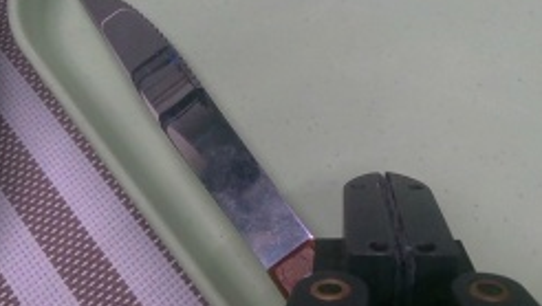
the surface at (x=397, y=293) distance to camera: 7.2 centimetres
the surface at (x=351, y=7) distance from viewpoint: 14.1 centimetres
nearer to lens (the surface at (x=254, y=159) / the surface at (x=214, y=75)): the surface at (x=254, y=159)
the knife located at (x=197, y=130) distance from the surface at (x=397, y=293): 6.0 centimetres
